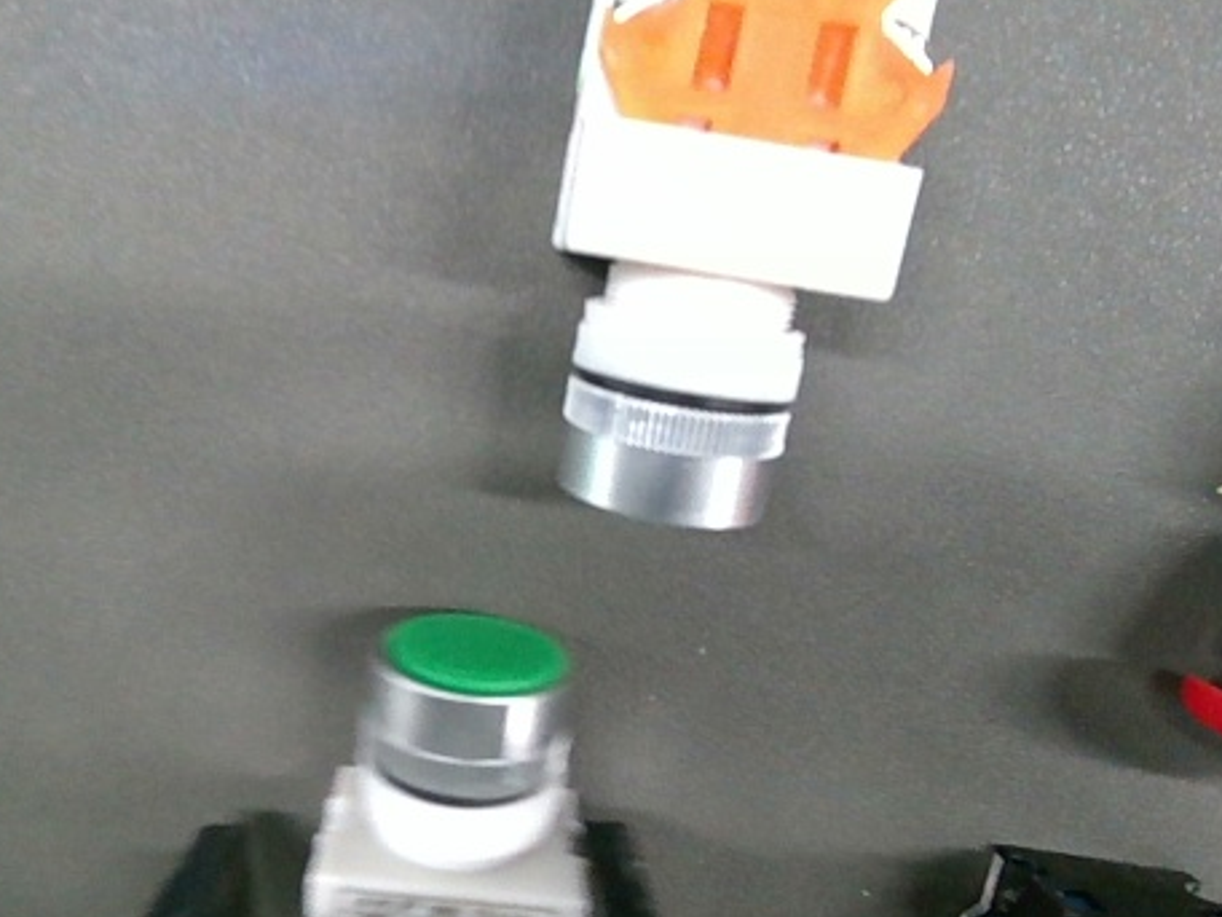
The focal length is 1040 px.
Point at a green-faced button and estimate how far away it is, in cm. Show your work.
Position in the image: (483, 655)
Edge pixels: (387, 655), (566, 655)
Size in pixels = 566 - 387 = 179 px
Physical size ≈ 2.4 cm
Distance = focal length * physical size / size in pixels = 1040 * 2.4 / 179 = 13.9 cm
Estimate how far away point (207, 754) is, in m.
0.16
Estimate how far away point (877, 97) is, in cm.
10.7
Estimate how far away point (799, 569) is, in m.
0.15
